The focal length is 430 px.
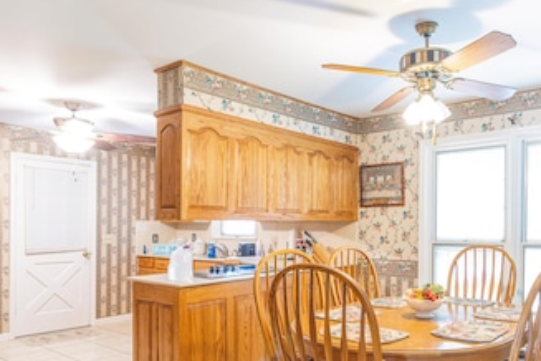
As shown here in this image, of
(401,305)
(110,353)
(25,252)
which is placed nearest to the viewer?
(401,305)

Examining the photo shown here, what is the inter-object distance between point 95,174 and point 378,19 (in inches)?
179

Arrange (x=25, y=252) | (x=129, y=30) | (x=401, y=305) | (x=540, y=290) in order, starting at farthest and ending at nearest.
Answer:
(x=25, y=252)
(x=129, y=30)
(x=401, y=305)
(x=540, y=290)

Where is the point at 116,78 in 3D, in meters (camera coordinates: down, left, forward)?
(-0.78, 1.18, 3.93)

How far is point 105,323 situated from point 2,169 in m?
2.14

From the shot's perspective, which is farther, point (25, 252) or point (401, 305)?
point (25, 252)

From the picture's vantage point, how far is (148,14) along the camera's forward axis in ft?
9.05

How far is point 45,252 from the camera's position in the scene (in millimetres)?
5610

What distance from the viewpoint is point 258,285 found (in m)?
2.17

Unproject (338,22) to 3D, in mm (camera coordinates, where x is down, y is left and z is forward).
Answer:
(-901, -421, 2617)

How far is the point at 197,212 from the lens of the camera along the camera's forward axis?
11.4 feet

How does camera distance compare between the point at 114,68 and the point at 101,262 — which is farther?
the point at 101,262

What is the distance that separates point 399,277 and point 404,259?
203 millimetres

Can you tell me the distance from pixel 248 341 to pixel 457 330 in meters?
2.01

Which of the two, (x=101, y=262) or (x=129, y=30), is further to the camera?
(x=101, y=262)

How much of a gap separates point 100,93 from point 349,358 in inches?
142

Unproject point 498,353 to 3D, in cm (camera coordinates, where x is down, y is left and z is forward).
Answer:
(72, -95, 158)

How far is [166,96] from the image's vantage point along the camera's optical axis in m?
3.65

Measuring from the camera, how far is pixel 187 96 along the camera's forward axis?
3.49 meters

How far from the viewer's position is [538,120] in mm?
3429

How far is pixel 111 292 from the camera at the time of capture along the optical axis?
238 inches

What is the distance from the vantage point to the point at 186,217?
338 cm

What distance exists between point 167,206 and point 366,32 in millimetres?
1914
